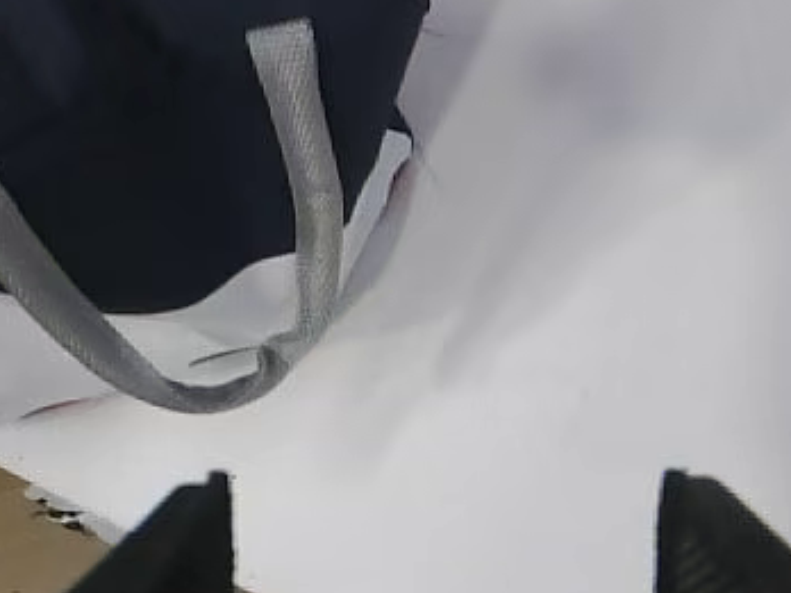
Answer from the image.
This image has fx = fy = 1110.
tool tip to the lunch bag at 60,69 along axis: 8.6 inches.
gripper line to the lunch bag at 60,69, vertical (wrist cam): 0.3 inches up.
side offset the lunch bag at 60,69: 4.0 inches left.
